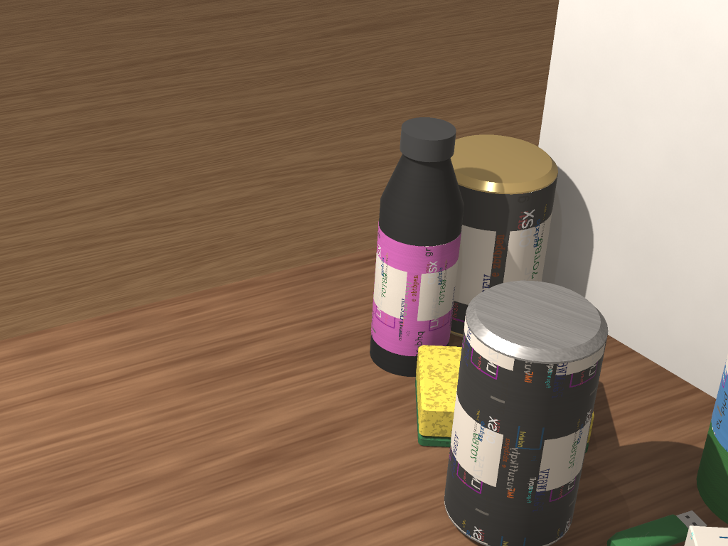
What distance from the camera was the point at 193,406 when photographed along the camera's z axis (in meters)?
0.691

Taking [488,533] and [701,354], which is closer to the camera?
[488,533]

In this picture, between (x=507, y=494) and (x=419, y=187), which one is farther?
(x=419, y=187)

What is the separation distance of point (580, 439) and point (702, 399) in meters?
0.175

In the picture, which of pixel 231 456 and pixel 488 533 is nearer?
pixel 488 533

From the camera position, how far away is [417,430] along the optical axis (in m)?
0.680

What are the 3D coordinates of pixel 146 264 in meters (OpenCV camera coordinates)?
(-0.379, -0.014, 2.134)

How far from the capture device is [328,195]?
2.393 metres

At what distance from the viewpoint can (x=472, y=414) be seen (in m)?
0.575

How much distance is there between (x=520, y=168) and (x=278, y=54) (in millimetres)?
2353

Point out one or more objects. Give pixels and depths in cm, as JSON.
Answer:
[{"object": "bottle", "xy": [416, 248], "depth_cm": 68.1}]

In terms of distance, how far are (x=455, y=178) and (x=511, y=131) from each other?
2.048m

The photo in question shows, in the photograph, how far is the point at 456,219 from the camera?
26.82 inches

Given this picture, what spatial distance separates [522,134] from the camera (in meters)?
2.684

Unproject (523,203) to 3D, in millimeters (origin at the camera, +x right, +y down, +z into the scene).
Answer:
(93, -40, 712)

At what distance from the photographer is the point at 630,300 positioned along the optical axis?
0.754 meters

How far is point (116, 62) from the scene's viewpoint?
9.548 ft

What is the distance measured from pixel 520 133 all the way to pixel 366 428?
6.804 feet
